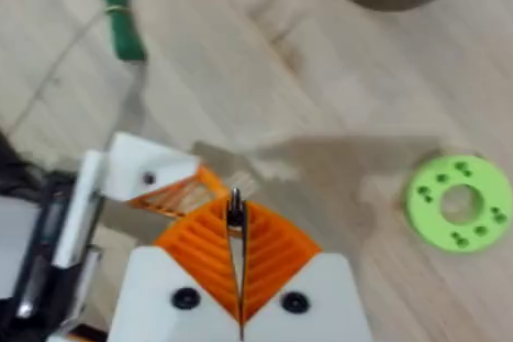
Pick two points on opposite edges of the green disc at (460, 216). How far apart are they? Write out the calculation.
Real span ≈ 8.8 cm
Opposite edges: (460, 155), (460, 252)
Span in the image = 252 - 155 = 97 px
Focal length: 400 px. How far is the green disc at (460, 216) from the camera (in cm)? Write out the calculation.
Depth = focal length * real span / span in the image = 400 * 8.8 / 97 = 36.3 cm
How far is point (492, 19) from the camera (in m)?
0.362
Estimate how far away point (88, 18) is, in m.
0.416
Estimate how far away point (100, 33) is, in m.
0.416
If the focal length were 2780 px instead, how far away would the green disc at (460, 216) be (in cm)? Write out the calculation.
Depth = focal length * real span / span in the image = 2780 * 8.8 / 97 = 252.2 cm
